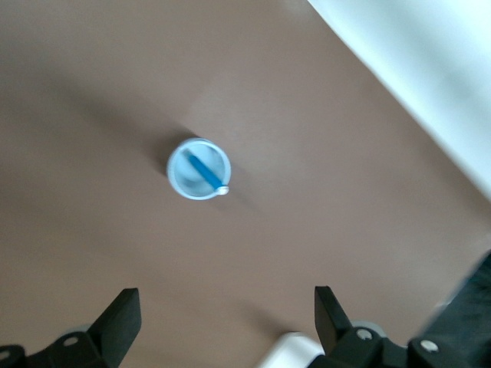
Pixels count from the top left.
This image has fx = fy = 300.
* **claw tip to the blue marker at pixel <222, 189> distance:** 28.1 cm
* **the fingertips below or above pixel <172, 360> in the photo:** above
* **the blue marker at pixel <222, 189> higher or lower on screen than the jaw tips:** higher
